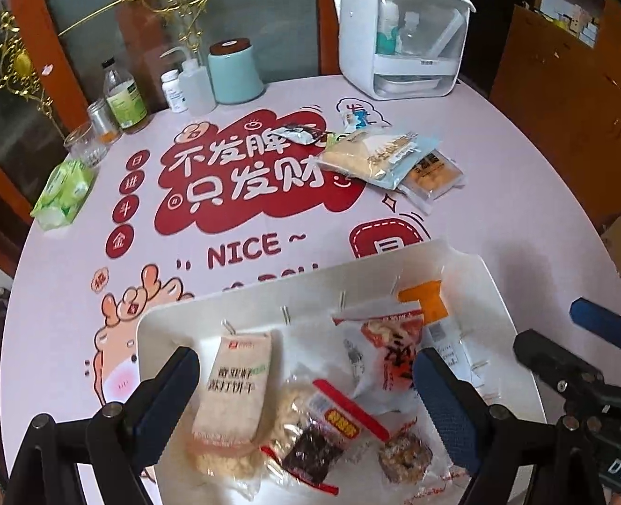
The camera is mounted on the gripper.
> Let me check the distance from the surface at (281, 256) to the surface at (254, 206).
A. 3.6 in
B. 9.3 in
C. 2.2 in
D. 5.8 in
A
> Let me check the distance from the surface at (64, 204) to the surface at (338, 144).
A. 41.0 in
B. 19.1 in
C. 88.2 in
D. 189.8 in
B
> Let me check the distance from the surface at (439, 469) to the surface at (334, 166).
A. 28.1 in
B. 8.0 in
C. 15.0 in
D. 52.5 in
C
> Figure out the depth difference between the surface at (178, 210) and the closer surface at (439, 469)
A. 7.3 in
B. 13.9 in
A
> From the viewpoint of this shot, is the surface at (254, 206) under 30 in away?
A. Yes
B. No
A
